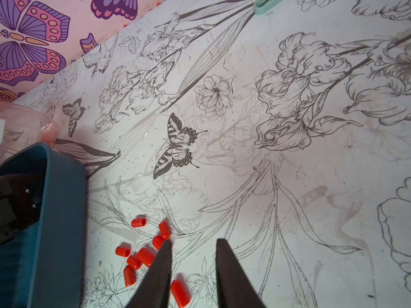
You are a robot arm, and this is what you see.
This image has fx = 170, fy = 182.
1. So is the sleeves at (145, 256) further from the camera than 30 cm, would you say?
(1) Yes (2) No
(2) No
2. From this vantage point, how far off is the surface at (173, 205)?
(1) 42 cm (2) 21 cm
(2) 21 cm
3. How far back from the lens is the surface at (132, 276)?
(1) 20 cm (2) 9 cm
(1) 20 cm
4. Compared with the surface at (162, 265), is the surface at (57, 64) closer to the camera?
(1) Yes (2) No
(2) No
